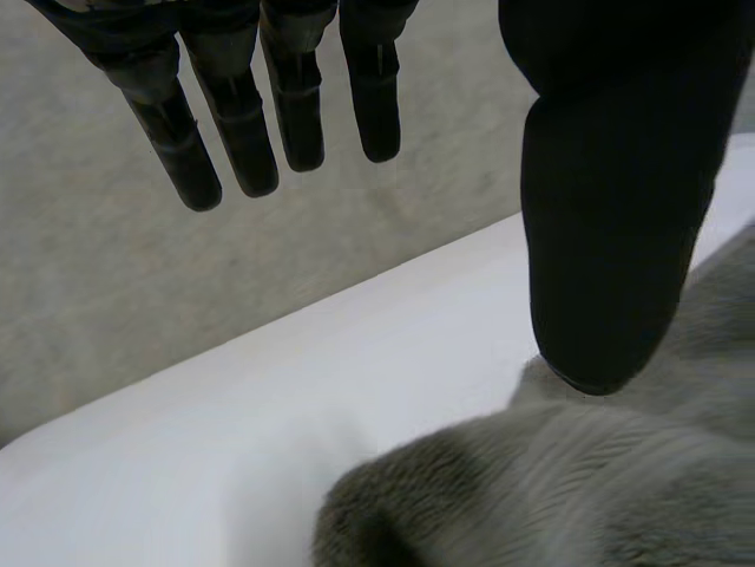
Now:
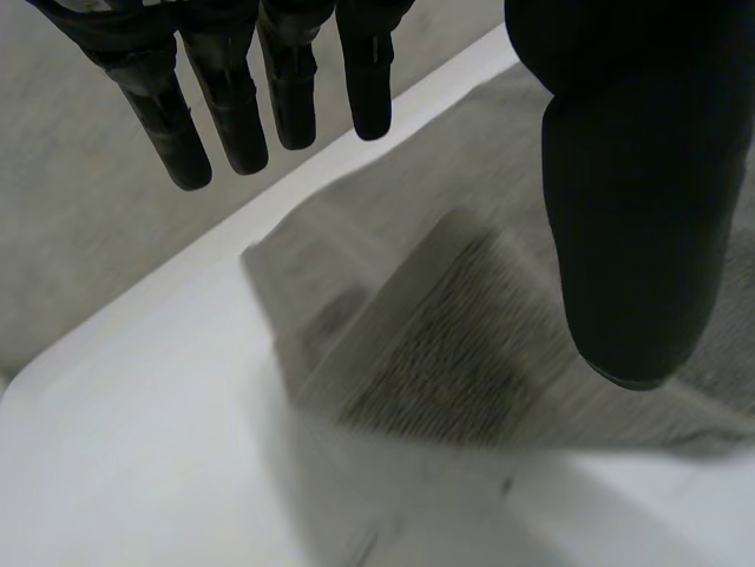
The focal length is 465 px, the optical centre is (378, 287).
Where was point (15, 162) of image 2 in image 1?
[74, 246]
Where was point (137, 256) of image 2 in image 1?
[157, 350]
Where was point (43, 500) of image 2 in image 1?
out of view
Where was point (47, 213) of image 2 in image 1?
[87, 295]
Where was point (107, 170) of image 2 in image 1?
[153, 266]
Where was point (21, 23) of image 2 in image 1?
[119, 133]
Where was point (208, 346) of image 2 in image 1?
[176, 497]
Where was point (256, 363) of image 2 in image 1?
[211, 546]
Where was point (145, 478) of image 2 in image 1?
out of view
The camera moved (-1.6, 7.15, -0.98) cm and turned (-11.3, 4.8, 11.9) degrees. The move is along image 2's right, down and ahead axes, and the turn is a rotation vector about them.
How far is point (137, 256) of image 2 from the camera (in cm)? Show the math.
Same point in image 1: (157, 350)
Lens distortion: small
With the camera's turn undone = (157, 350) rotated by (11.3, -4.8, -11.9) degrees = (121, 309)
Shift in y = 309 − 256 = 53 px
Pixels from centre = 309 − 287 = 22 px
Depth = (focal length × move down − pixels from centre × move ahead) / shift = (465 × 7.15 − 22 × (-0.98)) / 53 = (3324.75 − (-21.56)) / 53 = 3346.31 / 53 = 63.1 cm
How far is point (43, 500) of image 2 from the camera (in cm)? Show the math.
Same point in image 1: out of view, so can't triangulate
Depth by eye ≈ 31.5 cm
